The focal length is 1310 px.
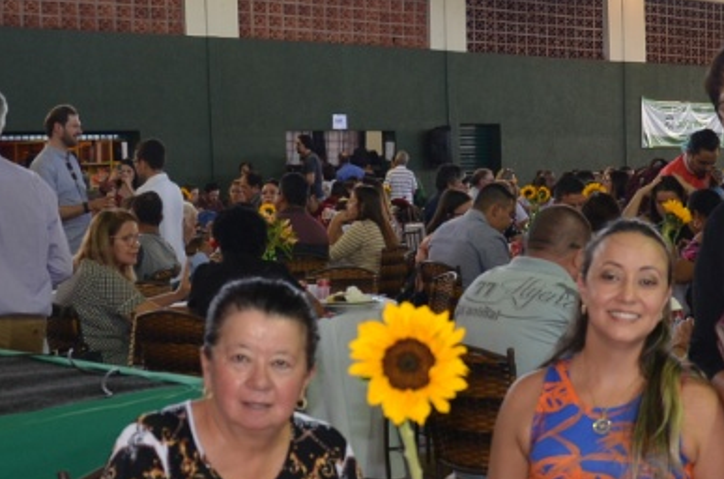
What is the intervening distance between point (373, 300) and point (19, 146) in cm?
818

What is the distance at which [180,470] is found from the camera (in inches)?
87.7

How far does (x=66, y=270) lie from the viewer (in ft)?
16.7

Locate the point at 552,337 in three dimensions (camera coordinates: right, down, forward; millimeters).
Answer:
(653, 335, 4411)

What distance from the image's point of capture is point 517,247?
316 inches

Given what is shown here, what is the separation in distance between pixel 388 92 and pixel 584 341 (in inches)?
565

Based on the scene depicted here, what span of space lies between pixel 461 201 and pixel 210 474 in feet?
19.1

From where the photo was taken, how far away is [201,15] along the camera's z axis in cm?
1490

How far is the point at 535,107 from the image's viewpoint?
1866 cm

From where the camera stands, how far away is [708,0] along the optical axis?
20.9 meters

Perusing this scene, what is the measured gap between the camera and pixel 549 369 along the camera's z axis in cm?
259

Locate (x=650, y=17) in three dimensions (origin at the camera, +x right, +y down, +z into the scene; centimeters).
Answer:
(446, -342, 2013)

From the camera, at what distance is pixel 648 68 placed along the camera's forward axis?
20.2 meters

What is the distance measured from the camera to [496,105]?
18.1 metres

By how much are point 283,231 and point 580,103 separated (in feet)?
42.6

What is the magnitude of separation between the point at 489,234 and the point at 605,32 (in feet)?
44.1

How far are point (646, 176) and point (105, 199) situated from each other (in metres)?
4.72

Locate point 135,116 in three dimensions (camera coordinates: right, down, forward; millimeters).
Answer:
(-2410, -1302, 14353)

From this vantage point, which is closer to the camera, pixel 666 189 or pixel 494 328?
pixel 494 328
